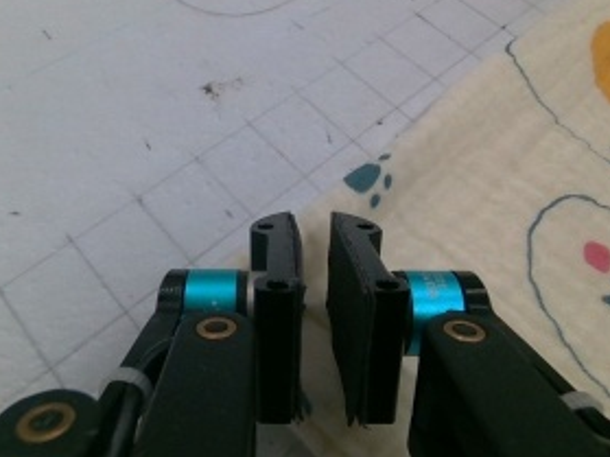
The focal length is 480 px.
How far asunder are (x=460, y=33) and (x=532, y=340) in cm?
11.5

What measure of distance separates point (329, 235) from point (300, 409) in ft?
0.123

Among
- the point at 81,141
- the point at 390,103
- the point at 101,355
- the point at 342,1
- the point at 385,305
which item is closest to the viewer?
the point at 385,305

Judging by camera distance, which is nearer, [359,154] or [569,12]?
[359,154]

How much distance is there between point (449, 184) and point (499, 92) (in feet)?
0.136

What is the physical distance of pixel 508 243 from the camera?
0.109 m

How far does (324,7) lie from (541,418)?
0.153m

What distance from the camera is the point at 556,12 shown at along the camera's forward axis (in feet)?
0.559

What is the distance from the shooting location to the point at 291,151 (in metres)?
0.137

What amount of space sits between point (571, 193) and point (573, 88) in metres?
0.049

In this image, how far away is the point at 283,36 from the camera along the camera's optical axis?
159 mm

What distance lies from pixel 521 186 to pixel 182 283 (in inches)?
3.43

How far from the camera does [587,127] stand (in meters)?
0.150

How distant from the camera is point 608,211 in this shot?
12.6 centimetres

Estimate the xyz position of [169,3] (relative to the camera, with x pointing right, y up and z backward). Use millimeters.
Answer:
(-47, 78, -160)

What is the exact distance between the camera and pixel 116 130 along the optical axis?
0.133 meters

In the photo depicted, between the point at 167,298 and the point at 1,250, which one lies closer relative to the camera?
the point at 167,298

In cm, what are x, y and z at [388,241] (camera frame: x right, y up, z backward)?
(1.8, -0.3, -10.9)

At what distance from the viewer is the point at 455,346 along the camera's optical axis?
66 millimetres

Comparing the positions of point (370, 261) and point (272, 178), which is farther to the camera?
point (272, 178)

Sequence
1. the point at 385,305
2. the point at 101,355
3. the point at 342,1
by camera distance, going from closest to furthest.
1. the point at 385,305
2. the point at 101,355
3. the point at 342,1

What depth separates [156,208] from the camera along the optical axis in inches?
4.82

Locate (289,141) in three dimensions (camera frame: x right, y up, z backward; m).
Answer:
(-0.005, 0.026, -0.139)
